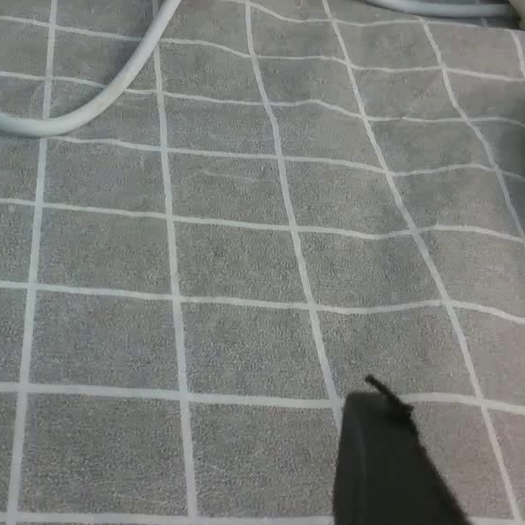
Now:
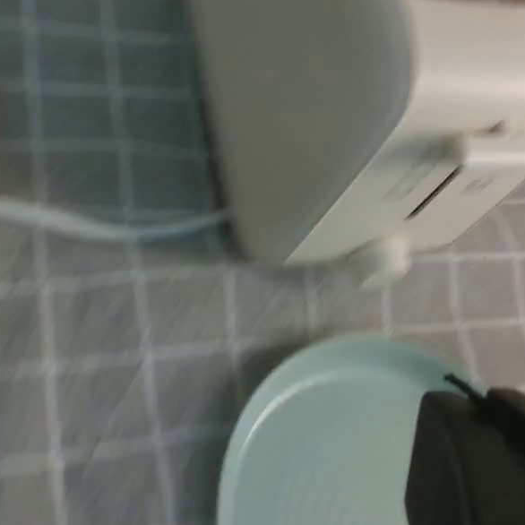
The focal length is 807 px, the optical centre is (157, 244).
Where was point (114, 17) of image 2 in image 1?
out of view
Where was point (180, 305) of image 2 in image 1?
[466, 49]
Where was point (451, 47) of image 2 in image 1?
out of view
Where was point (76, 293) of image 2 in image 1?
[363, 29]
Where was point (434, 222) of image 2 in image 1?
out of view
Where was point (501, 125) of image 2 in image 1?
out of view
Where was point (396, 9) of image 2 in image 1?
out of view
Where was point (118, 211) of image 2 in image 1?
out of view
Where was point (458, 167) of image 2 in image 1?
out of view
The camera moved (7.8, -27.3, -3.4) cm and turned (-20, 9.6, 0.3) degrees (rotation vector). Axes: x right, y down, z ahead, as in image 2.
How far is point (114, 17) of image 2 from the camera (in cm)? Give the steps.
Match in image 1: out of view, so can't triangulate
Depth: about 48.9 cm
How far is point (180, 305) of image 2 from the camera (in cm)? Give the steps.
Match in image 1: (466, 49)
Lens distortion: small
Without the rotation = (466, 49) rotated by (20, -9.6, -0.3) degrees = (352, -273)
Shift in y = -273 - 305 = -578 px
Pixels from centre = -273 - 244 = -517 px
Depth = (focal length * move down - pixels from centre * move ahead) / shift = (807 * (-27.3) - (-517) * (-3.4)) / (-578) = (-22031.1 - 1757.8) / (-578) = -23788.9 / (-578) = 41.2 cm
